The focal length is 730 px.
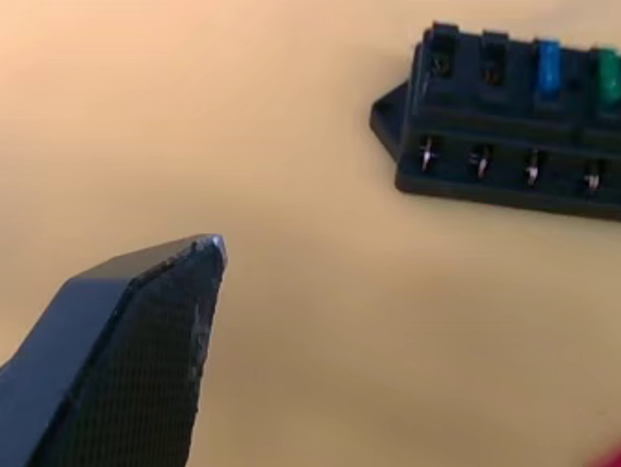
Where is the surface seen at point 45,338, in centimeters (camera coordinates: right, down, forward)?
(-2.4, 0.9, 7.2)

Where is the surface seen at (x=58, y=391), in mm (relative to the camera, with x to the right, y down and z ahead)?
(-21, 13, 65)

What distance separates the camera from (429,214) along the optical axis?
0.215m

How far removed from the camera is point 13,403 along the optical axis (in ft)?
0.213

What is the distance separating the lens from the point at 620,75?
7.73 inches

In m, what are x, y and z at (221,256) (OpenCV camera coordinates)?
(-0.012, 0.003, 0.107)

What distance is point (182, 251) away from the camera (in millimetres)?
94

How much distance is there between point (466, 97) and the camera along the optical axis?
0.200 m

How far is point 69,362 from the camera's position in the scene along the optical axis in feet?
0.224

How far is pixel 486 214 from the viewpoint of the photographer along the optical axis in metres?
0.215

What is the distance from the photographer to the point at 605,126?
0.193 metres

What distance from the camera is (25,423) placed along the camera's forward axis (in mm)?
63
